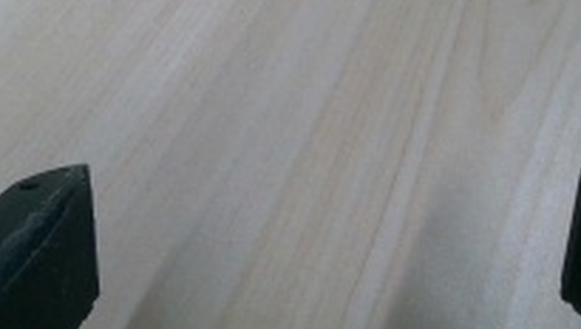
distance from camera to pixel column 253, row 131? 13.7 cm.
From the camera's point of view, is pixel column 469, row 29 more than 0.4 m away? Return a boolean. False
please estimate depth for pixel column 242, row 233 12.6 cm.
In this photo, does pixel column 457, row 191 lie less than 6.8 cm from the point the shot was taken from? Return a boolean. False
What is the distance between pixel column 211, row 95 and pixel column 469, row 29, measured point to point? 6.8 cm.
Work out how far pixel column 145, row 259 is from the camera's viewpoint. 12.2 cm.
